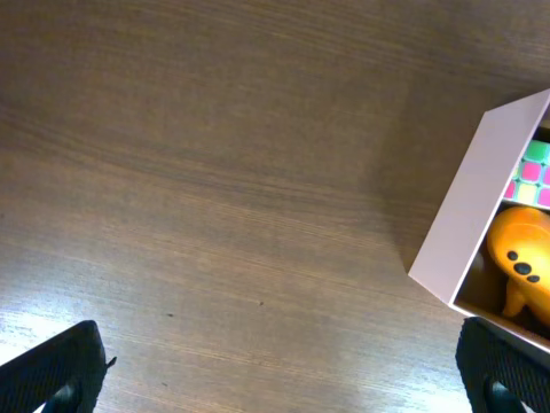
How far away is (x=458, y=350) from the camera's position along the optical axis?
0.095m

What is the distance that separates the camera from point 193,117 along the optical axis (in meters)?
0.393

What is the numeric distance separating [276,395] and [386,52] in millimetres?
382

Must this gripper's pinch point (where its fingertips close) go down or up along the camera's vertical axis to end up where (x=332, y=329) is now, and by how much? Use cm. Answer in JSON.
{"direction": "down", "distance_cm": 9.8}

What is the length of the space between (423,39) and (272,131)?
0.182 meters

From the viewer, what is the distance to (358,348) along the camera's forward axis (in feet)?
1.296

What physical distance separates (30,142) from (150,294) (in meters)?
0.207

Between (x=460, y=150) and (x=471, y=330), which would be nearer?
(x=471, y=330)

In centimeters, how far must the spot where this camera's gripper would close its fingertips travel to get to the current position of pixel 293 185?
30.1

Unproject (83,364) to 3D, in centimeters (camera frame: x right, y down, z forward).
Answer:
(-4.4, 3.7, 8.7)

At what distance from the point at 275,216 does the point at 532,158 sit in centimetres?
24.5

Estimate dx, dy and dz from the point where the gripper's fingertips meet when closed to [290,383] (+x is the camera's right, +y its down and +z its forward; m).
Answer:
(0.015, 0.158, 0.306)

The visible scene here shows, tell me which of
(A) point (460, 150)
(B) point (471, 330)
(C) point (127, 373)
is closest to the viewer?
(B) point (471, 330)

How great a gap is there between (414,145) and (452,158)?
0.042m

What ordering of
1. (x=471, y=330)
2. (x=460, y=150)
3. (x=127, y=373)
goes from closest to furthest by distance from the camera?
1. (x=471, y=330)
2. (x=460, y=150)
3. (x=127, y=373)

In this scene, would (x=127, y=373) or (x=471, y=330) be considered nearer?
(x=471, y=330)

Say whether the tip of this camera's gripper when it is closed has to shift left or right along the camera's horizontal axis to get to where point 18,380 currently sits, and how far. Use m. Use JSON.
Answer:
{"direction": "left", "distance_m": 0.048}

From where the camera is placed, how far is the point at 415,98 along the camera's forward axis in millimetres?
379

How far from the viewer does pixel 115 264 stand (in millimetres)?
405

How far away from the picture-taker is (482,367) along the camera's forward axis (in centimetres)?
8.3

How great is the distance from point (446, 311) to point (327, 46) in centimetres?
30.5

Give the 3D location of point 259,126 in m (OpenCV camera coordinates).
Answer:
(-0.016, -0.083, 0.389)

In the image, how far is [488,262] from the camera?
0.380m

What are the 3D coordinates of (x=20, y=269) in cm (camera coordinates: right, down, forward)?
(-27.9, 6.8, 41.2)

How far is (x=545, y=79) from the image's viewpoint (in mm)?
370

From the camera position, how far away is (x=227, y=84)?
15.32 inches
